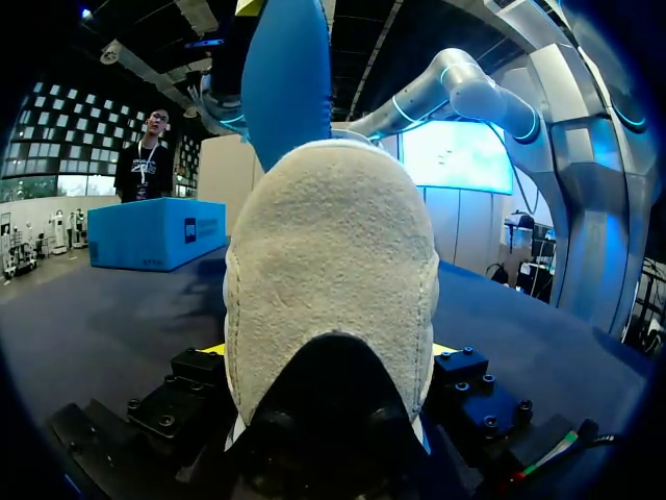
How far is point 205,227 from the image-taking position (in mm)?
511

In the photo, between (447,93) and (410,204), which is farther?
(447,93)

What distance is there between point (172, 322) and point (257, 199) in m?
0.195

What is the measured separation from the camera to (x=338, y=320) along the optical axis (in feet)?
0.204

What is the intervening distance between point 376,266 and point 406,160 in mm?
2092

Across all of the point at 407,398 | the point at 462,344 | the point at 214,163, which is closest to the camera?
the point at 407,398

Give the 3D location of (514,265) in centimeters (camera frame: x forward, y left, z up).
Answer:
(198.4, -222.5, -12.1)

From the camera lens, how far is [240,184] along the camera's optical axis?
90.68 inches

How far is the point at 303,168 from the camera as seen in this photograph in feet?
0.217

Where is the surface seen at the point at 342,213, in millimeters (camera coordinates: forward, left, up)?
(66, -4, 13)

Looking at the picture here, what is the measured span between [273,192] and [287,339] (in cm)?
4.6

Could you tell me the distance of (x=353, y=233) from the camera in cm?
6.6

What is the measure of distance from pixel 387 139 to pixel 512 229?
6.450ft

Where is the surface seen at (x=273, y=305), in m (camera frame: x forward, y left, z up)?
(0.064, 0.018, -0.015)

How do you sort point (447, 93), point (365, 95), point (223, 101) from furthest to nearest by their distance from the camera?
point (365, 95), point (447, 93), point (223, 101)

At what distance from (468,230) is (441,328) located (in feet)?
8.248

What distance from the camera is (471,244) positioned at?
2.210m

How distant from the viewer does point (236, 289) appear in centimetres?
6.7

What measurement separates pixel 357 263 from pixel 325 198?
2.2 centimetres

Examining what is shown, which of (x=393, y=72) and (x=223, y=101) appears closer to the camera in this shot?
(x=223, y=101)

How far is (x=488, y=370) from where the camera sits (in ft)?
0.397

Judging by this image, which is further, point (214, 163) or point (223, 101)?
point (214, 163)

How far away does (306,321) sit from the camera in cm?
6.2
